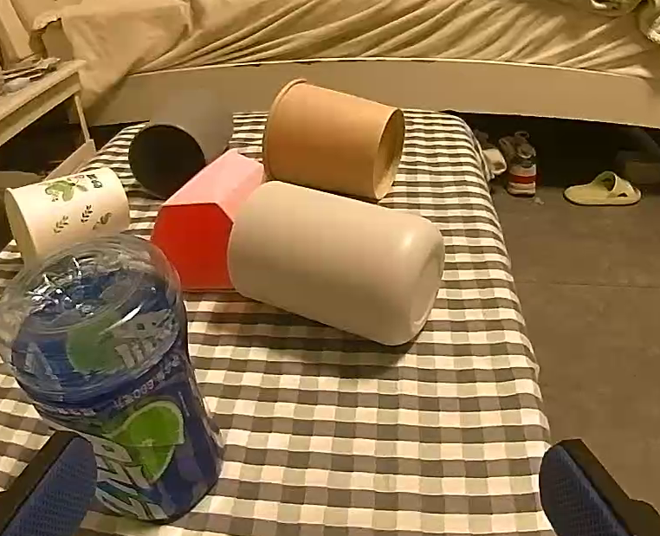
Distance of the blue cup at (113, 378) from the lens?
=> 15.9cm
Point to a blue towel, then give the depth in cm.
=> can't see any blue towel
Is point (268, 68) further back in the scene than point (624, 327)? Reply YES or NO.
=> YES
